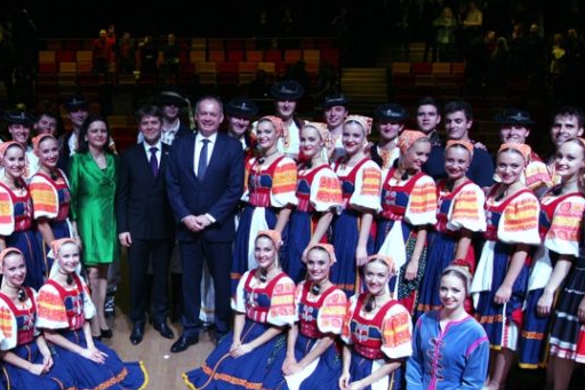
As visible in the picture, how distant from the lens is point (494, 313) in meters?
4.04

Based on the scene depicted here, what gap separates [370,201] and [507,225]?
78 cm

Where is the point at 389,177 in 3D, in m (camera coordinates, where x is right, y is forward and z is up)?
(0.59, 4.34, 0.11)

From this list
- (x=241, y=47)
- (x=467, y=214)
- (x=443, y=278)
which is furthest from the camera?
(x=241, y=47)

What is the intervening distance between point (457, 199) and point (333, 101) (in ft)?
4.08

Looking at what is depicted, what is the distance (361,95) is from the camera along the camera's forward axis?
42.6 feet

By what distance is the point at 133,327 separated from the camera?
196 inches

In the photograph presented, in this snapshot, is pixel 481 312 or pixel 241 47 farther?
pixel 241 47

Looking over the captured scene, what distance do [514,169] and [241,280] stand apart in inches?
67.3

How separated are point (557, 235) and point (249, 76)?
9209 mm

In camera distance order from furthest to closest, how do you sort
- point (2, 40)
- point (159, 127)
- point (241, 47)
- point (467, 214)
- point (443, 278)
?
point (241, 47) > point (2, 40) > point (159, 127) > point (467, 214) > point (443, 278)

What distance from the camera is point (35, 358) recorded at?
12.6ft

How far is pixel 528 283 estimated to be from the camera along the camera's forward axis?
398 cm

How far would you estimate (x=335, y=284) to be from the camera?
4384 millimetres

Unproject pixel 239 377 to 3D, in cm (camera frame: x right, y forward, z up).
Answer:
(-34, 410, -113)

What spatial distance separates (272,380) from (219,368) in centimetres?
37

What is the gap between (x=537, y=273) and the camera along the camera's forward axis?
3933mm

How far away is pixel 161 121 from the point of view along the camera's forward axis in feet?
15.9

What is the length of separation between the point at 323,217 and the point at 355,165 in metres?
0.39

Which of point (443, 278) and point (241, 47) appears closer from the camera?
point (443, 278)

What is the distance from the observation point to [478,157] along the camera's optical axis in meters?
4.77

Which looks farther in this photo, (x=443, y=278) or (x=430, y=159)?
(x=430, y=159)

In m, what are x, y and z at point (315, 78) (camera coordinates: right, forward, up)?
(0.39, 12.63, 2.16)
